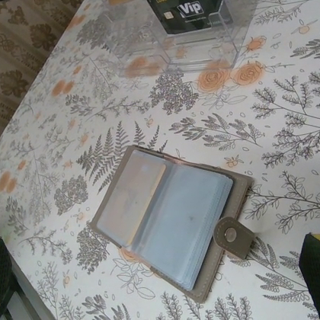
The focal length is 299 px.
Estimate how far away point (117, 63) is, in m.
0.479
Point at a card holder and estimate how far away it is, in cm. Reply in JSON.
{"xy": [169, 217], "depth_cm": 26.8}
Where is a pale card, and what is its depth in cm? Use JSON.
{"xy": [131, 198], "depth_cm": 30.7}
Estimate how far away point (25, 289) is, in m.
0.366
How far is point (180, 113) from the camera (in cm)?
33.7
